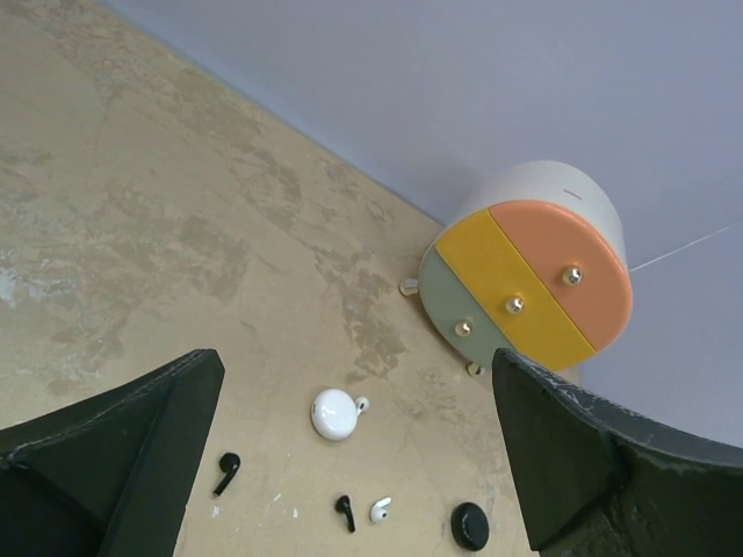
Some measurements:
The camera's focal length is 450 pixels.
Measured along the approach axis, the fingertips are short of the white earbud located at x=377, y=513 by 45 millimeters.
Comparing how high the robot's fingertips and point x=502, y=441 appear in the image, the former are higher.
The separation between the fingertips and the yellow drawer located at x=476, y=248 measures 399 millimeters.
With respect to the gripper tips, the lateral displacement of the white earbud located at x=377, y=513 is 9 millimeters right.
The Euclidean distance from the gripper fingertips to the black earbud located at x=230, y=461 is 264 millimeters.
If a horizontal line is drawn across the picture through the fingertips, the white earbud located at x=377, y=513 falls below it.
